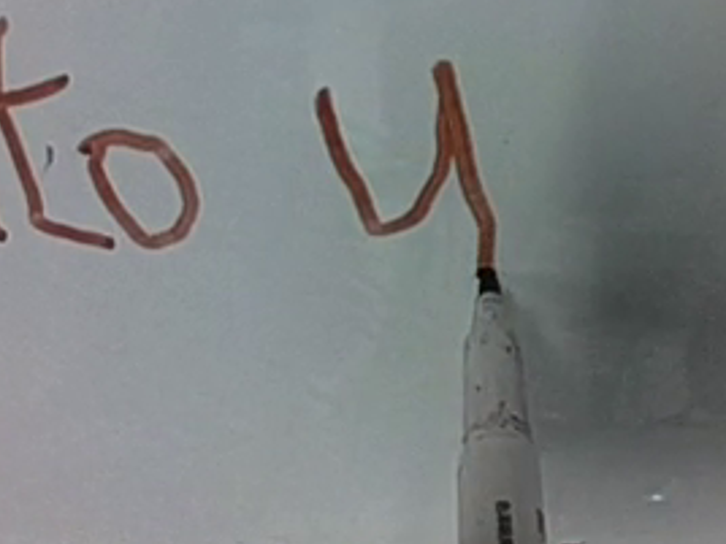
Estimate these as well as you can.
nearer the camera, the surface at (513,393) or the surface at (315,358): the surface at (513,393)
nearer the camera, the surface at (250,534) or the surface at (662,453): the surface at (662,453)
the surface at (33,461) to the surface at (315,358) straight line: 0.069 m
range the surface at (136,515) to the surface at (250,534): 0.024 m
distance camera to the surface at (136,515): 0.182 m
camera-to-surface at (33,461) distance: 0.179 m
